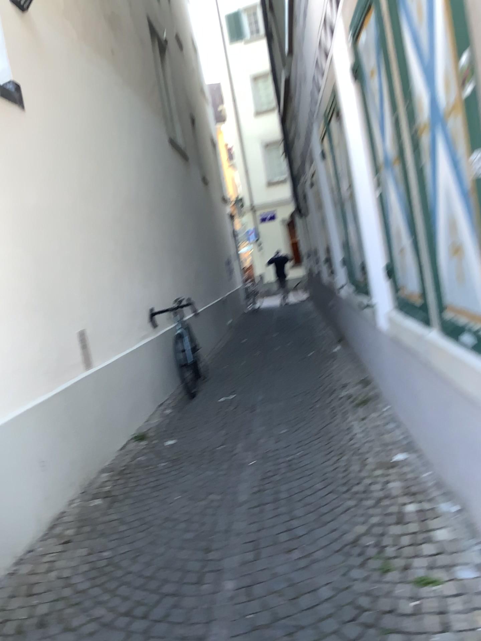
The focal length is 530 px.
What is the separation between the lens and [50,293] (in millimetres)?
3451

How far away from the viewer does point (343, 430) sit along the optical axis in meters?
3.69

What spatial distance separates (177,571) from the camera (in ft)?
7.56

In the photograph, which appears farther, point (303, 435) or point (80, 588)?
point (303, 435)

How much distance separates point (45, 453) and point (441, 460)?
2.10 metres

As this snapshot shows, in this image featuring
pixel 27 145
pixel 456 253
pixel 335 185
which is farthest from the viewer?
pixel 335 185

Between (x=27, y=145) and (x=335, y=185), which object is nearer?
(x=27, y=145)

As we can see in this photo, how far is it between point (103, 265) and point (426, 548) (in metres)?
3.37

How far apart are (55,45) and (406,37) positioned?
132 inches

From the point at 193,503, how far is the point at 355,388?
221 cm

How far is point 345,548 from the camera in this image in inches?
86.5

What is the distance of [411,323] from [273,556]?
1.24m

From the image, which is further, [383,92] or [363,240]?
[363,240]

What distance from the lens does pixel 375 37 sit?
2.26 m

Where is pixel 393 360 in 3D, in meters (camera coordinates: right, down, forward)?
(0.96, 0.29, 3.32)

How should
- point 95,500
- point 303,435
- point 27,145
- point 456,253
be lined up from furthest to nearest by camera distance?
point 303,435 → point 27,145 → point 95,500 → point 456,253

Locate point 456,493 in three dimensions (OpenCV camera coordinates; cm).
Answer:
(94, 78, 232)

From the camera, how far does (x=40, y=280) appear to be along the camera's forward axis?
3.34 metres

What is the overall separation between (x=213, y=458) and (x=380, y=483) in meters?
1.30

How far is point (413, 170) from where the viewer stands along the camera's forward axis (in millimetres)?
2064

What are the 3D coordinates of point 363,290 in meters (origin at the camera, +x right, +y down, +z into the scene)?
(0.96, -0.18, 4.10)

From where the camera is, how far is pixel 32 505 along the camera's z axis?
276 centimetres

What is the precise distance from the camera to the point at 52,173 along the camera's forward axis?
3785mm
